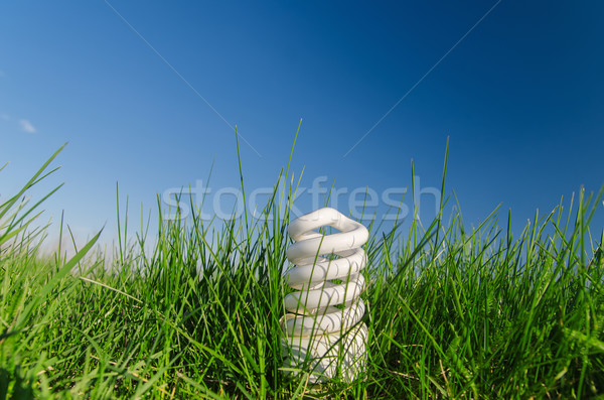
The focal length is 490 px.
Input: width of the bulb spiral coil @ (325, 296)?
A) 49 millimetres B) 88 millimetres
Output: A
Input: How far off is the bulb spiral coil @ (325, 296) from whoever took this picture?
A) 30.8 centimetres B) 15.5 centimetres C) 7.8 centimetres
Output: A
